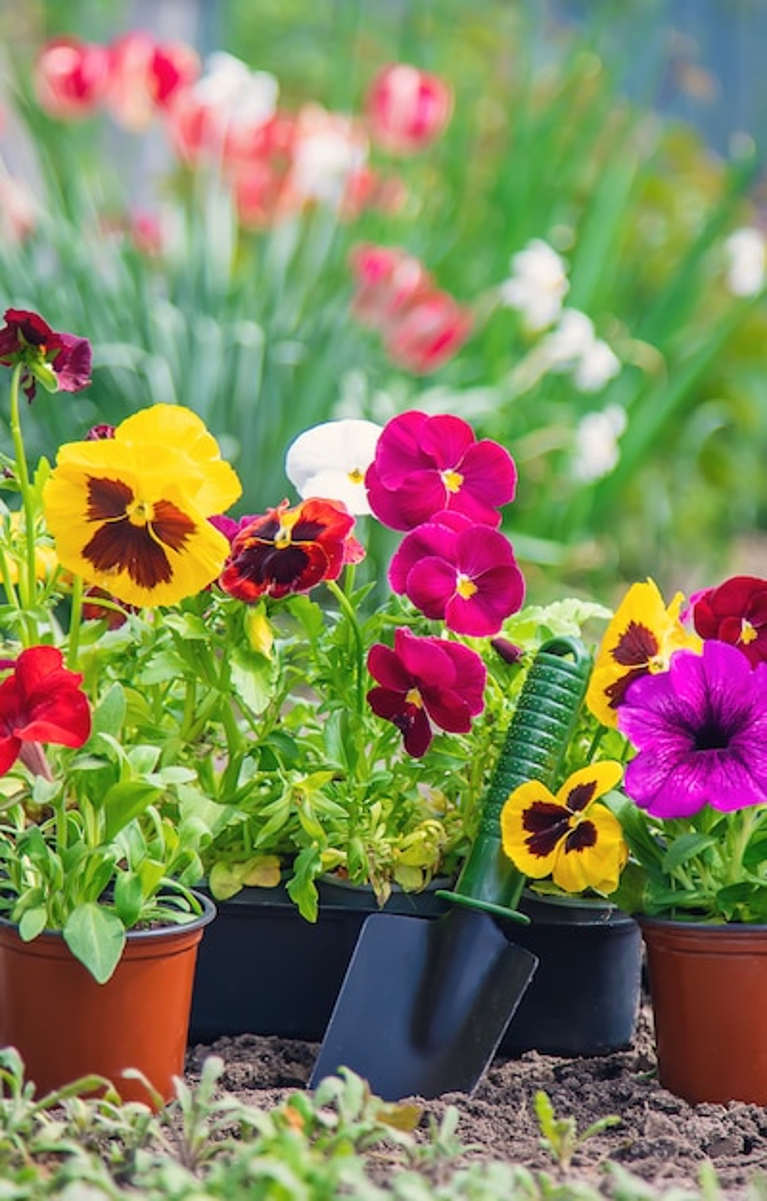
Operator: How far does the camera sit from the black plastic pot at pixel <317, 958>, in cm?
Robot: 114.5
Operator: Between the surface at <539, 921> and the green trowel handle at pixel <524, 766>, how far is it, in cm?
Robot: 8.9
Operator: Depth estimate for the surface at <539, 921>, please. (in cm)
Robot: 113.2
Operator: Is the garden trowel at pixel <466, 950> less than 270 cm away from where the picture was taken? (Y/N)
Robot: Y.
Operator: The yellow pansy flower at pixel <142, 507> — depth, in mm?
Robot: 1027
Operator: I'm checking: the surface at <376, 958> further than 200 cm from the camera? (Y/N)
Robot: N.
